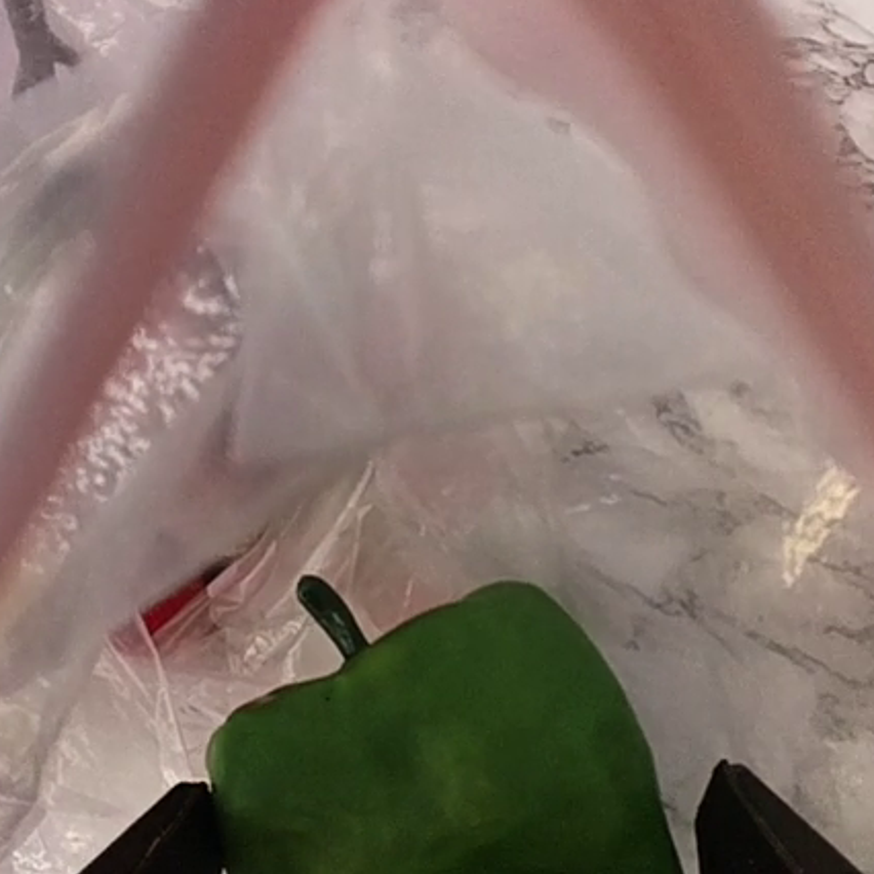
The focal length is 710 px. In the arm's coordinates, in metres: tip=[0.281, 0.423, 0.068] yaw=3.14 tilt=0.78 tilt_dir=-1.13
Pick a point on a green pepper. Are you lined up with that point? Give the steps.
Green pepper: pixel (442, 801)
Spot straight below the gripper: (462, 815)
Gap right in the image ≈ -0.001 m
Gap up in the image ≈ 0.004 m
Image right, in the arm's axes = (cos(yaw), sin(yaw)) = (cos(3.14), sin(3.14)) = (-1.000, 0.002)
Image up, in the arm's axes = (-sin(yaw), cos(yaw)) = (-0.002, -1.000)
Move = gap right × image right + gap up × image up = -0.001 × (-1.000, 0.002) + 0.004 × (-0.002, -1.000) = (0.001, -0.004) m
Target = tip + move = (0.281, 0.423) + (0.001, -0.004) = (0.282, 0.419) m
Length of the move = √(0.001² + (-0.004)²) = 0.004 m
Lined up (within 0.02 m)? 0.004 < 0.02, so yes
